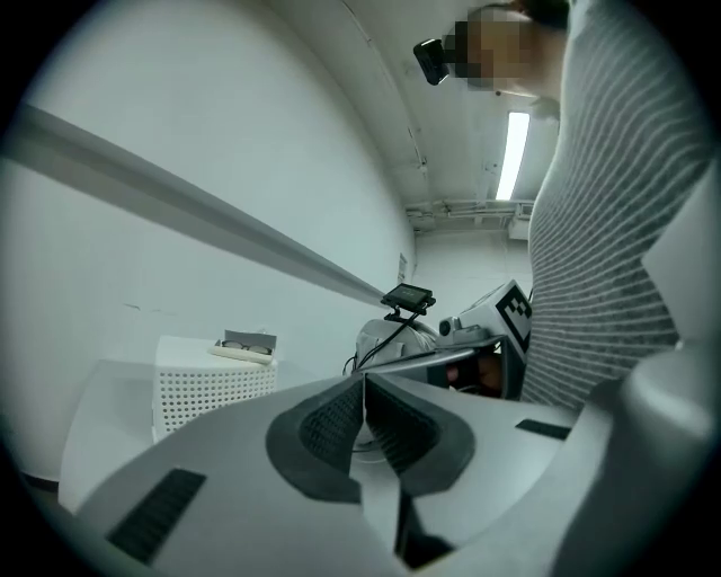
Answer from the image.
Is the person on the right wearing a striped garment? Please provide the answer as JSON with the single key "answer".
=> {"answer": "yes"}
Where along the depth axis is the spot at (247, 348), counting from the camera?
=> ~39.1 centimeters
Estimate how far the spot at (247, 348) lies from the spot at pixel (323, 160) in the physical scene.
=> ~124.6 centimeters
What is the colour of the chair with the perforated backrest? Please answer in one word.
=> White
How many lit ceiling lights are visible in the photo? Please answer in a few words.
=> One ceiling light
